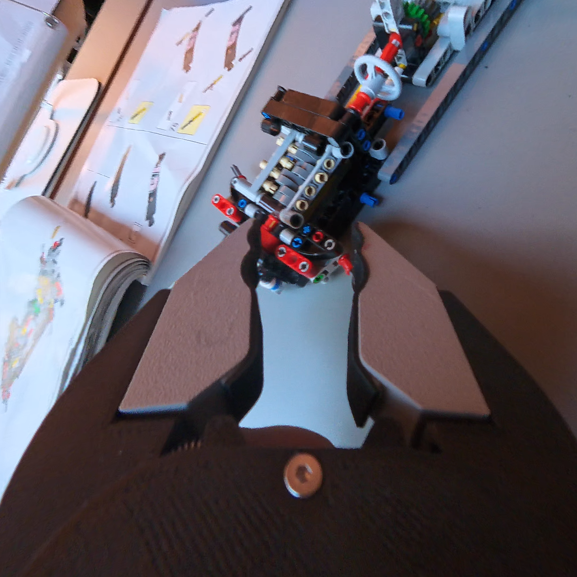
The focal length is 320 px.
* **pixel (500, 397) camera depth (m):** 0.07
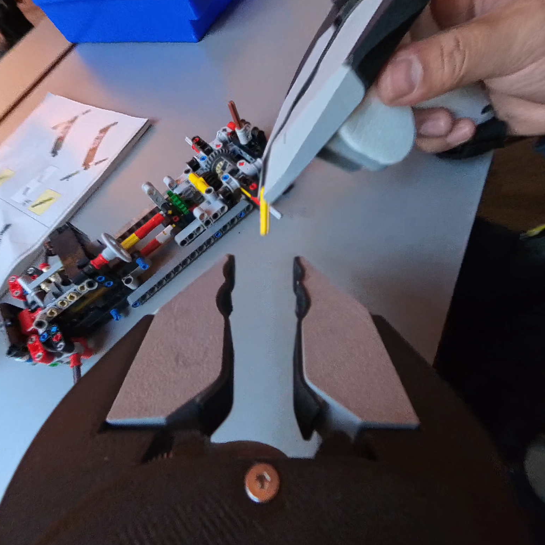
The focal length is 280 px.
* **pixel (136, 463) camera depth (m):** 0.05
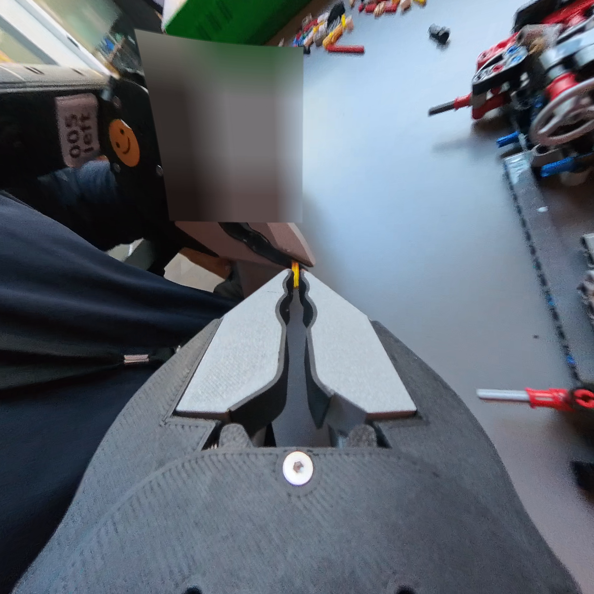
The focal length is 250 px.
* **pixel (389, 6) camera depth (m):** 0.25
